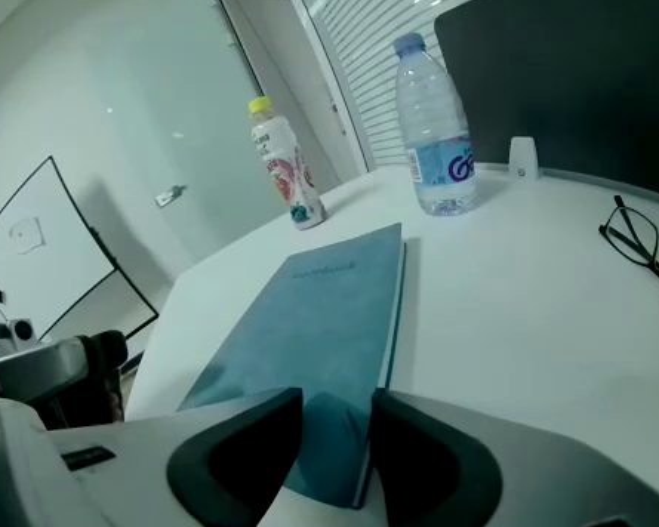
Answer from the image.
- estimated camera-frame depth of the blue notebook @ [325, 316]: 14.9 centimetres
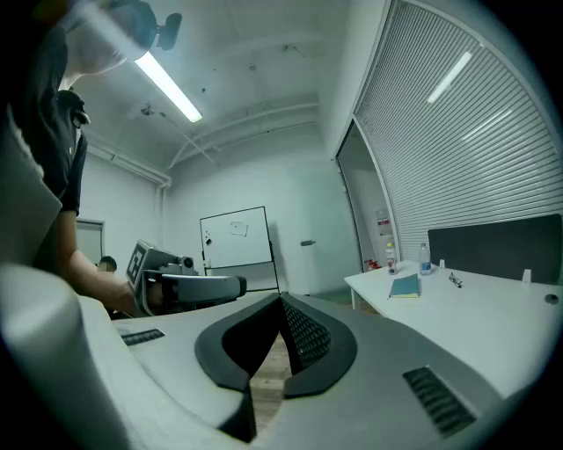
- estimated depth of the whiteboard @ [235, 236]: 206.7 centimetres
